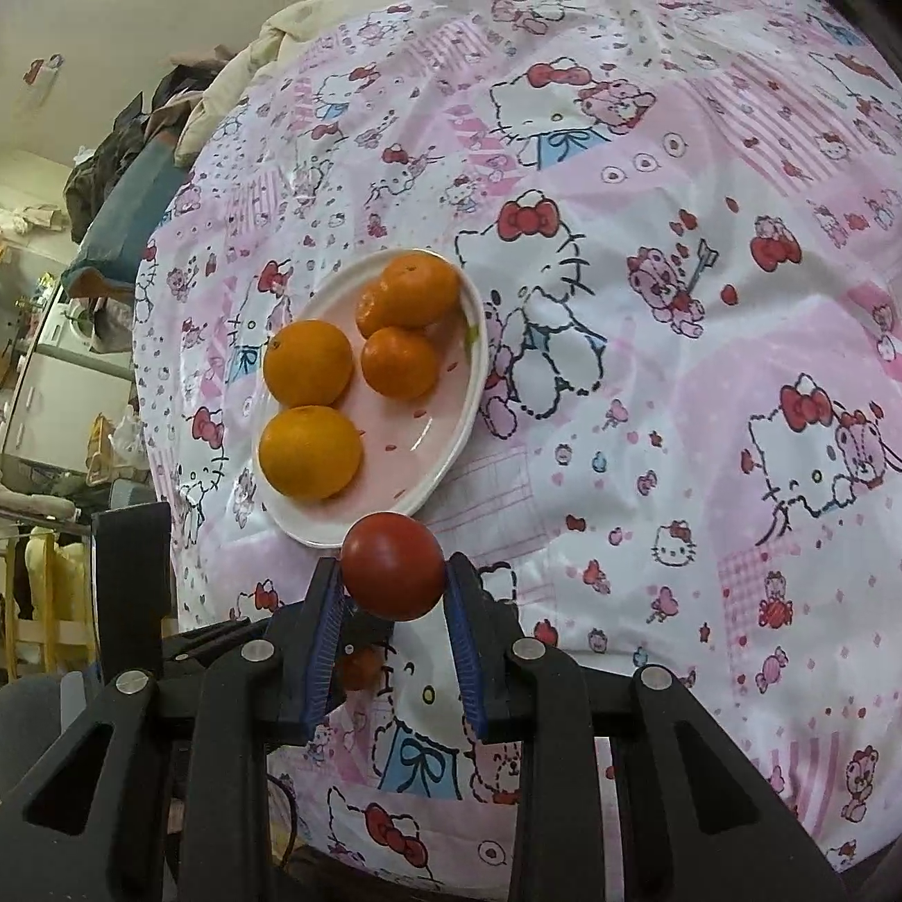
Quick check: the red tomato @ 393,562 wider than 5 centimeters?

no

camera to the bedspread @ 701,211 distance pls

14.2 centimeters

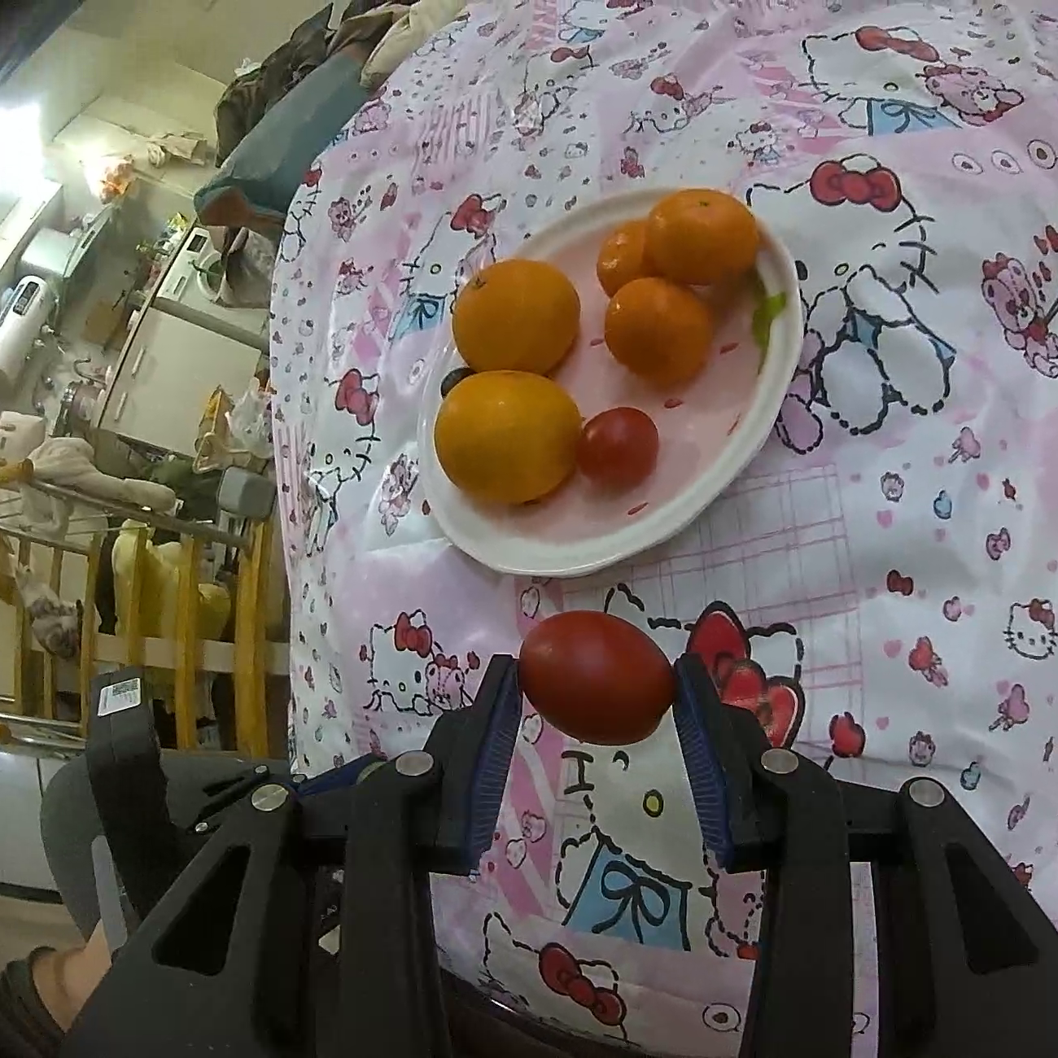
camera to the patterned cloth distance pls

11.6 centimeters

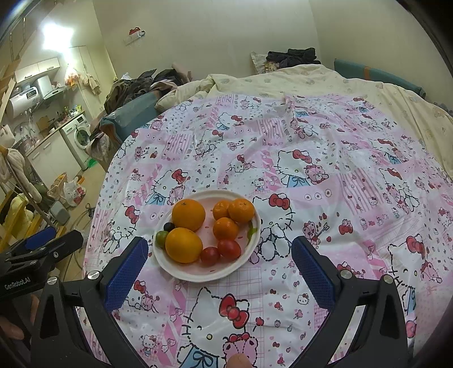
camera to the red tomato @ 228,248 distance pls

25.8 centimeters

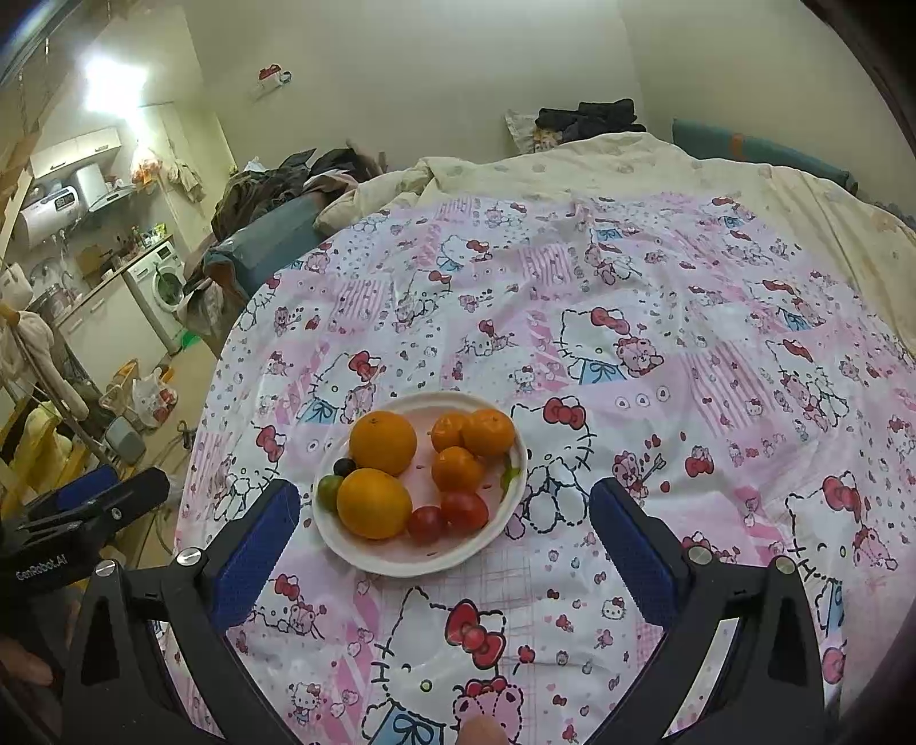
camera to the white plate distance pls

25.6 centimeters

